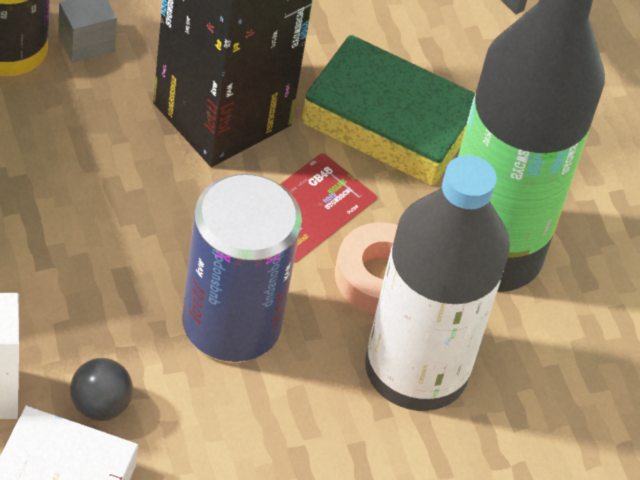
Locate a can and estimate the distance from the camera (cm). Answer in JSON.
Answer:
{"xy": [240, 267], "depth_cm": 133.4}

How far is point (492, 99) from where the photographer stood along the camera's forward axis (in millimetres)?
1351

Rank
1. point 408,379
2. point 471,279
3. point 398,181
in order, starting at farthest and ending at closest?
point 398,181 → point 408,379 → point 471,279

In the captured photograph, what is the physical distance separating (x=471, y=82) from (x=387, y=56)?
0.075 m

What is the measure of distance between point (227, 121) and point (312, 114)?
0.256 ft

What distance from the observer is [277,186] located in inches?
53.48

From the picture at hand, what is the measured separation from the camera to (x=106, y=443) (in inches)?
52.88

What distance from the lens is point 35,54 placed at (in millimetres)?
1541

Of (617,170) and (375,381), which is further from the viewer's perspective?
(617,170)

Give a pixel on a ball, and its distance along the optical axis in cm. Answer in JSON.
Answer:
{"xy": [101, 389], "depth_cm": 135.5}

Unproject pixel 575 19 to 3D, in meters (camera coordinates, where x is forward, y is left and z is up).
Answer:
(1.300, -0.152, 0.131)

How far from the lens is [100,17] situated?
5.054 feet

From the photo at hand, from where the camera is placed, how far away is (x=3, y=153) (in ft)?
4.932

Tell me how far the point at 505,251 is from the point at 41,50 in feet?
1.341

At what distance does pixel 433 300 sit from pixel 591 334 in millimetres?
190

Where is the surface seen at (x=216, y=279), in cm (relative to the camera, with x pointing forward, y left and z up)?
(135.2, 6.4, -2.4)

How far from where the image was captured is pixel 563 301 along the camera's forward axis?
4.872 feet

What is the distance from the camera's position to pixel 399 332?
136.2 centimetres
